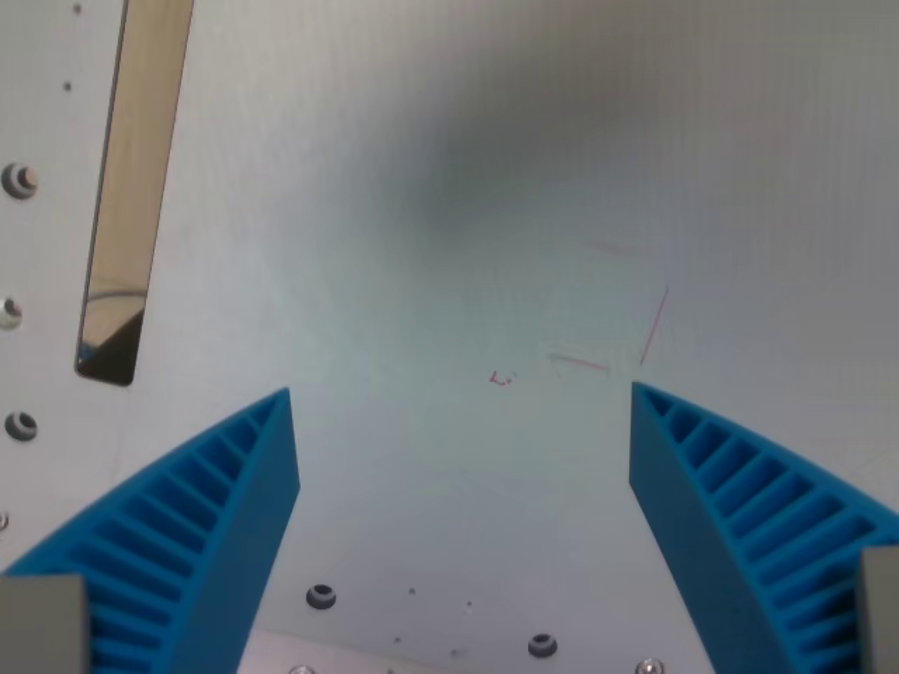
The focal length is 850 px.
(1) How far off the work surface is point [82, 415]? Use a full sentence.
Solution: Measured up from the work surface, point [82, 415] is at 0 millimeters.
